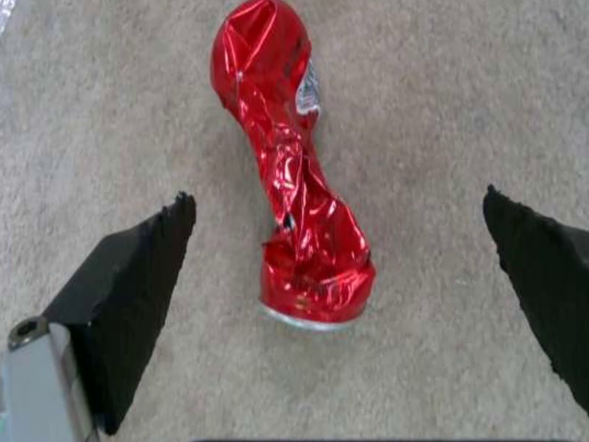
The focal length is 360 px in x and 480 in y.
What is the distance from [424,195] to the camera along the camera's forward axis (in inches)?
7.08

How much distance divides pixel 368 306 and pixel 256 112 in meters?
0.093

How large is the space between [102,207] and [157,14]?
10.9cm

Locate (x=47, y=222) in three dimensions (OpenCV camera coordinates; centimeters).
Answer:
(-18.7, 0.1, 27.9)

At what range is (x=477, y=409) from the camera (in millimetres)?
165

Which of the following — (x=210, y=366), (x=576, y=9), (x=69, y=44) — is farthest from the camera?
(x=69, y=44)

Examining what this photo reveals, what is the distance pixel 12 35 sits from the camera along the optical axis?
0.304m

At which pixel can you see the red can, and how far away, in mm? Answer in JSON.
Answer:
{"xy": [291, 165], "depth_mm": 156}

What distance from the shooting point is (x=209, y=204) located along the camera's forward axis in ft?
0.743

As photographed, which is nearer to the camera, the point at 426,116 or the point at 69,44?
the point at 426,116

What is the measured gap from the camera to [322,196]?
0.155m

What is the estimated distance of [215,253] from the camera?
0.730ft

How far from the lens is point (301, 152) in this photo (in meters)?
0.157

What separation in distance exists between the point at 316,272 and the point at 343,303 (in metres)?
0.015

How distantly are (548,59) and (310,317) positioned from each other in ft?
0.476

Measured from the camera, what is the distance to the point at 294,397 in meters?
0.198

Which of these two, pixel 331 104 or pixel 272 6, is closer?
pixel 272 6

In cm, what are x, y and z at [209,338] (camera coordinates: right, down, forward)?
(-5.1, 5.3, 22.0)
